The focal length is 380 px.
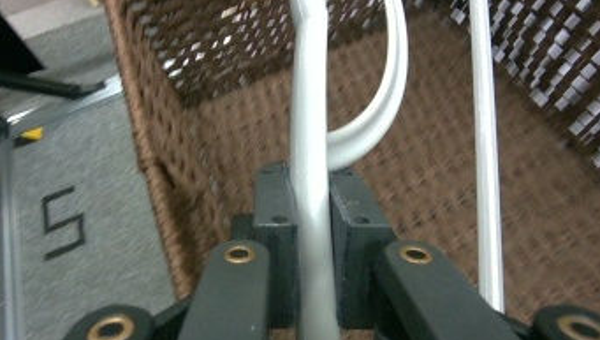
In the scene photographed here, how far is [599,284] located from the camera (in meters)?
0.237

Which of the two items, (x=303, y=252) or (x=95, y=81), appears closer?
(x=303, y=252)

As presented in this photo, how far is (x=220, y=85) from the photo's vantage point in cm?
32.8

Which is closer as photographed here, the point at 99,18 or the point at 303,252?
the point at 303,252

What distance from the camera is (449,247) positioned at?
0.250 metres

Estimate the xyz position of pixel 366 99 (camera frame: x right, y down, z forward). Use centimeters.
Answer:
(5.3, -5.7, 31.2)

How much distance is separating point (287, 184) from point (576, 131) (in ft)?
0.848

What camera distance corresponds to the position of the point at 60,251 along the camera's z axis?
34.85 inches

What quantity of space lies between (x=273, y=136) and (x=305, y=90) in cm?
19.2

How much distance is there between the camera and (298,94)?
4.36 inches

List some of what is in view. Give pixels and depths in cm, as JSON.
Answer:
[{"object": "basket floor", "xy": [446, 185], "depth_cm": 27.0}]

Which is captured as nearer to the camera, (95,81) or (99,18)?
(95,81)

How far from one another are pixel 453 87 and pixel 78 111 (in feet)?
3.653

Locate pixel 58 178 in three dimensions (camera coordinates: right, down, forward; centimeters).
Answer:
(-65.4, 2.4, 98.2)

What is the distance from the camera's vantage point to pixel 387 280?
71 mm

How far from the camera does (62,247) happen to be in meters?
0.889

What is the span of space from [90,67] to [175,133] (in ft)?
3.956

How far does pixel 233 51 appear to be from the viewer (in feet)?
1.033
